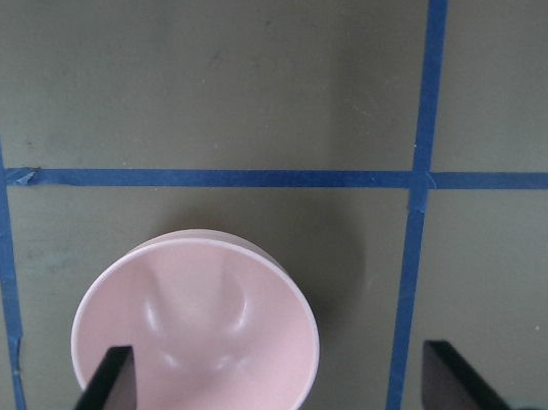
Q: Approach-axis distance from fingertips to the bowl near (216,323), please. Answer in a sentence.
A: Only counting the approach direction, the bowl near (216,323) is forward of the fingertip plane by 11.3 centimetres.
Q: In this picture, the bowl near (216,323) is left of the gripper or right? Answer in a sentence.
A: Relative to my fingers, the bowl near (216,323) is on my left.
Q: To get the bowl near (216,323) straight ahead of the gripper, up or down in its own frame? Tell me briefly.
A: It's down.
